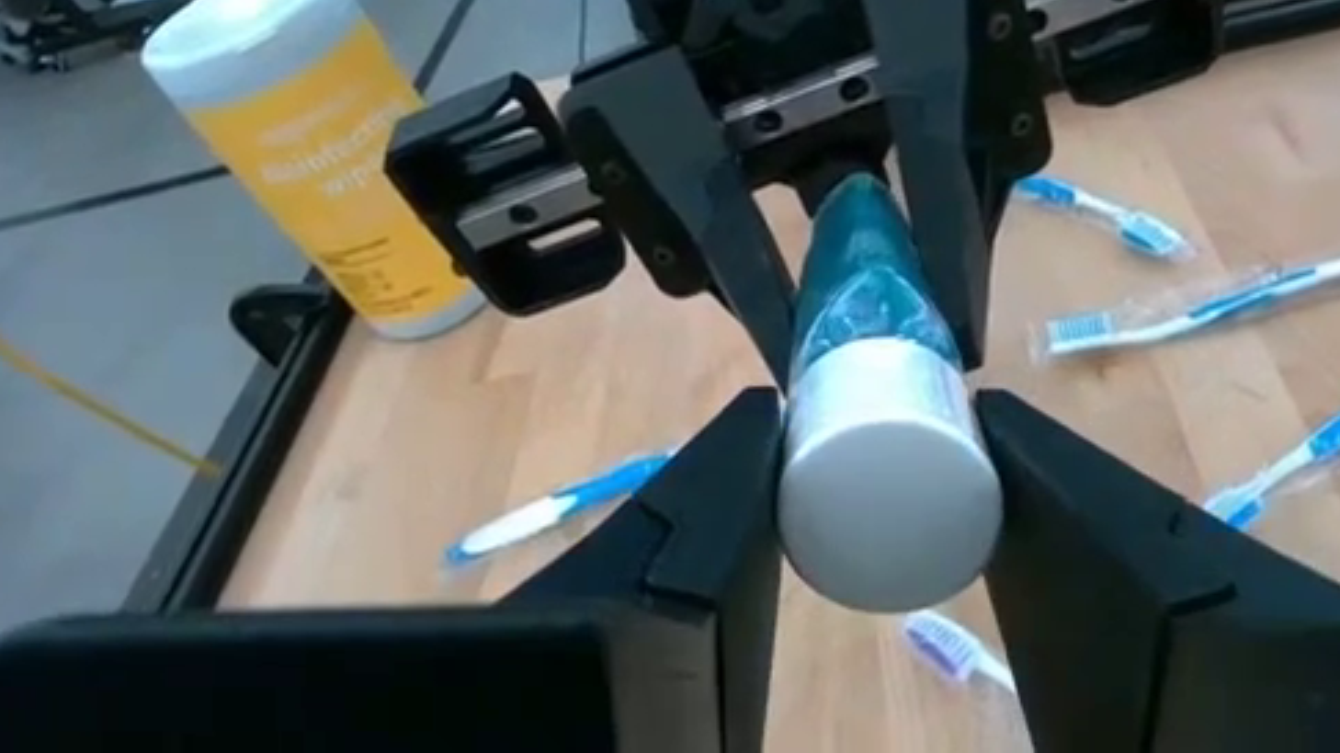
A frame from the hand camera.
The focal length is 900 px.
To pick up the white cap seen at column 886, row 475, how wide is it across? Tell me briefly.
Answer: Approximately 2.0 centimetres.
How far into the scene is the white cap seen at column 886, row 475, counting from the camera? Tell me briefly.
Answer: About 8.4 centimetres from the camera.
